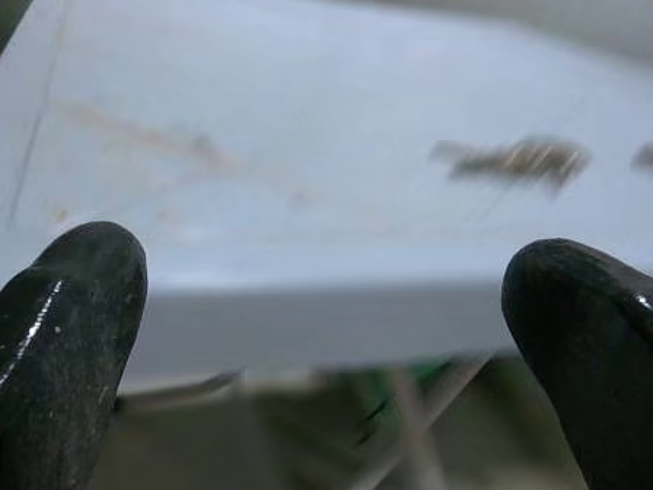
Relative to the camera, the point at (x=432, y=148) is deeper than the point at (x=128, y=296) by 290 mm.
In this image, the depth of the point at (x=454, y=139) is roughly 403 mm.
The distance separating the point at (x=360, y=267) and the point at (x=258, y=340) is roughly 51 mm.
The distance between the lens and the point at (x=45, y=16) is 530 mm.
